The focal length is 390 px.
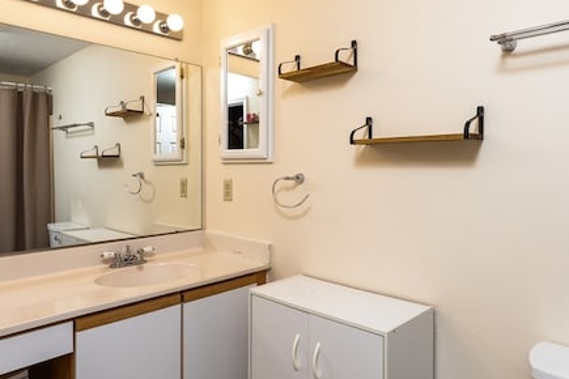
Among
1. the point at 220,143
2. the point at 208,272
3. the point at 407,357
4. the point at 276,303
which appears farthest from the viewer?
the point at 220,143

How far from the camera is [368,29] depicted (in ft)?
5.14

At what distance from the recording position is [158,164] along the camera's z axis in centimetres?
221

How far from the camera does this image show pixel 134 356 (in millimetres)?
1504

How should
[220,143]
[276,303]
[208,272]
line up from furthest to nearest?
[220,143]
[208,272]
[276,303]

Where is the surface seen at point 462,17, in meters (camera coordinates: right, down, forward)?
(0.61, -0.59, 1.30)

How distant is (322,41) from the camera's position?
5.67 feet

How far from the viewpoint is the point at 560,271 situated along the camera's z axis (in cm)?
110

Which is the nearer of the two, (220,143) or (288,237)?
(288,237)

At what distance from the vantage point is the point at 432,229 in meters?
1.38

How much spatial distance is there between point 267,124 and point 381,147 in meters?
0.65

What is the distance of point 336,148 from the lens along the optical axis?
1688 mm

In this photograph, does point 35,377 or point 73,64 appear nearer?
point 35,377

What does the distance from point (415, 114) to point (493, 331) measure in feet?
2.64

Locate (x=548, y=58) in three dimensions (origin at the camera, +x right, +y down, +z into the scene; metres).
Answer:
(0.79, -0.39, 1.11)

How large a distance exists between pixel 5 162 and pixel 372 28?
161 cm

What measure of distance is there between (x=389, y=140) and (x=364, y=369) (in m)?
0.78

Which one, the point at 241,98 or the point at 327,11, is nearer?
the point at 327,11

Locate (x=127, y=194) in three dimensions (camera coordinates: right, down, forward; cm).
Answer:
(-81, 3, 208)

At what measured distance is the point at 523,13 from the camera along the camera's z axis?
117 cm

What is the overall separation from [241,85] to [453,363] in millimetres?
1636

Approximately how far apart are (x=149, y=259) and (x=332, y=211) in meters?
1.03

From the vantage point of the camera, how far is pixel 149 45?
2188 millimetres
